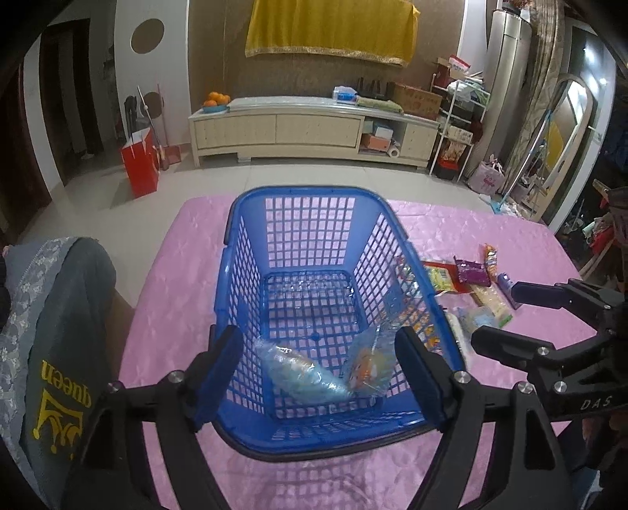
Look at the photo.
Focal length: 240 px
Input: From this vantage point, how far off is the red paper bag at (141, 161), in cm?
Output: 104.0
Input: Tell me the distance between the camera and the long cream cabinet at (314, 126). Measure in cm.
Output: 134.3
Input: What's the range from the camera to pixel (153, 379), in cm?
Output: 21.6
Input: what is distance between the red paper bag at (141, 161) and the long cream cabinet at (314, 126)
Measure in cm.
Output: 109.0
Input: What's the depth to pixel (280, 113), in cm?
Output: 124.8
